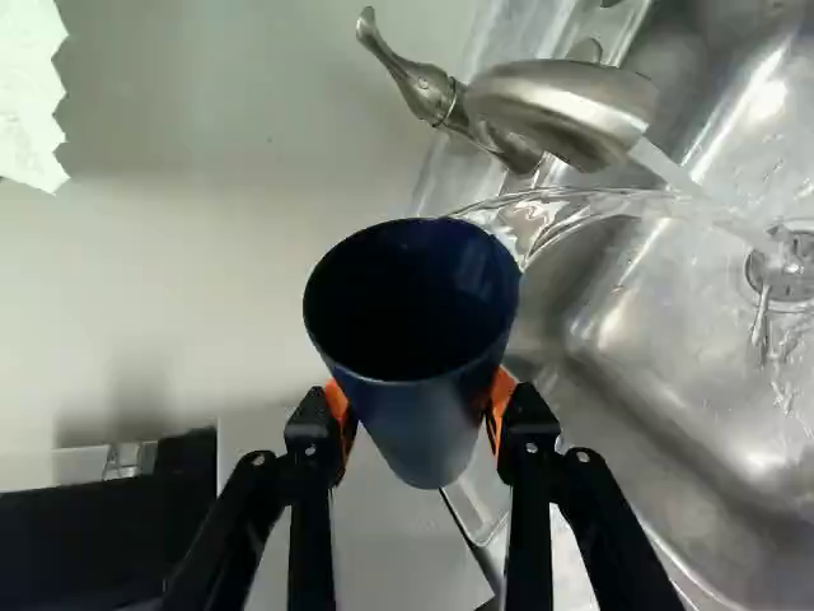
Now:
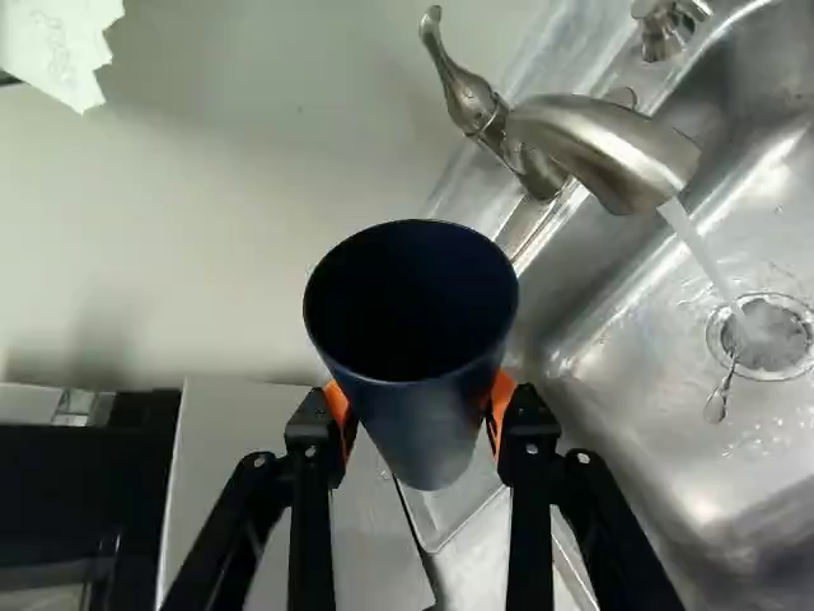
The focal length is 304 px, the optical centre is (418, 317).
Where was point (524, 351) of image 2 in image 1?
[541, 330]
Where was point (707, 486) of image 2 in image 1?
[760, 435]
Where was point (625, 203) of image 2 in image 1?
[592, 158]
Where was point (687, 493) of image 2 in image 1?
[738, 447]
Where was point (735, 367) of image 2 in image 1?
[767, 303]
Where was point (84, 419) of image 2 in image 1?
[133, 470]
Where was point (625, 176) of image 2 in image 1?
[582, 131]
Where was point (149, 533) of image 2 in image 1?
hidden
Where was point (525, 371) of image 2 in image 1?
[543, 349]
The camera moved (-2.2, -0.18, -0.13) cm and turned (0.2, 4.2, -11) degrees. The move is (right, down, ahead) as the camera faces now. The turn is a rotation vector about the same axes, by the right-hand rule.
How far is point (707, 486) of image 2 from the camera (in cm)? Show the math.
Same point in image 1: (760, 435)
Lens distortion: too large to triangulate
Estimated depth ≈ 38.8 cm
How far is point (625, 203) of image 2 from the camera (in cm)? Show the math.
Same point in image 1: (592, 158)
Lens distortion: small
With the camera's turn undone = (592, 158) rotated by (-0.2, -4.2, 11) degrees = (589, 198)
Disparity in x = 589 − 625 = -36 px
Pixels from centre = 589 − 418 = 171 px
Depth = (focal length × move right − pixels from centre × move ahead) ÷ disparity = (304 × (-2.2) − 171 × (-0.13)) ÷ (-36) = (-668.8 − (-22.23)) ÷ (-36) = -646.57 ÷ (-36) = 18.0 cm
